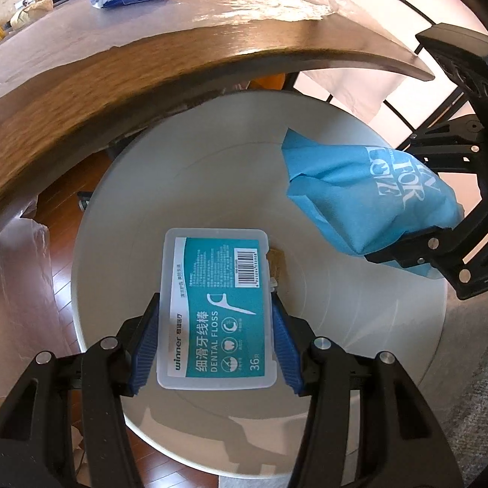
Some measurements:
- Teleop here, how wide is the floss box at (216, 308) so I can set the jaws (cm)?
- My estimate is 5.0 cm.
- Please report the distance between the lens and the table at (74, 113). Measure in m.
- Roughly 0.049 m.
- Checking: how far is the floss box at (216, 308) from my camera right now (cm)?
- Around 9.9 cm.
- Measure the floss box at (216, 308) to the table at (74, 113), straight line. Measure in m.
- About 0.092 m apart.
